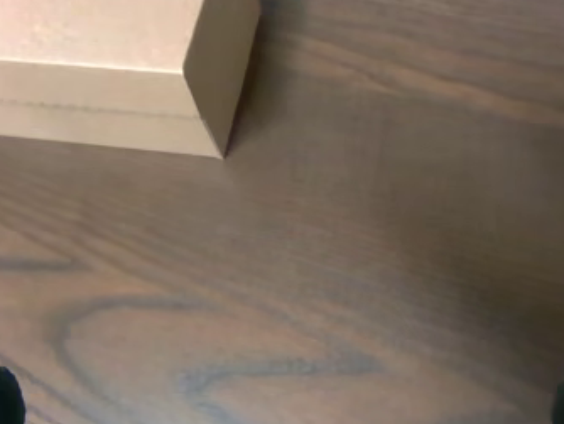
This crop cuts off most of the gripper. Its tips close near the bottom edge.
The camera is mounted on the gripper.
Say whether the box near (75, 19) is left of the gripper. yes
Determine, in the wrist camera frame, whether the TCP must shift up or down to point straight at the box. up
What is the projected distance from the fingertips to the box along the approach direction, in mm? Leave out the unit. 249
